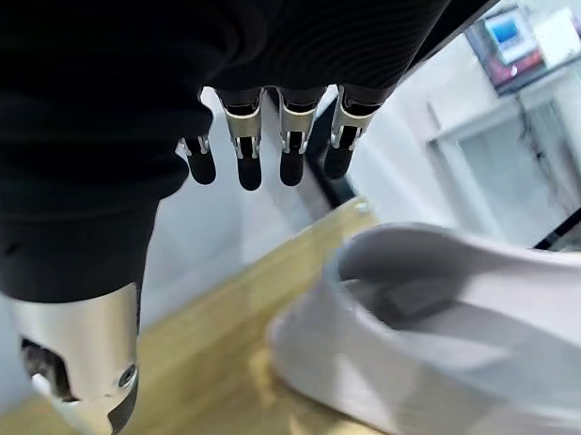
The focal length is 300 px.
Of pixel (133, 203) and pixel (212, 365), the more distant from the viewpoint is pixel (212, 365).
Pixel (92, 363) is at a depth of 6 cm.
The distance separating pixel (92, 363) and pixel (157, 121) is roughly 6 cm.
The camera sees pixel (445, 284) at a depth of 19 cm.
The distance between the lens and pixel (157, 121) is 5 cm.
In camera coordinates, pixel (298, 312) has a depth of 16 cm.
Relative to the camera, pixel (408, 332) sits at a depth of 18 cm.
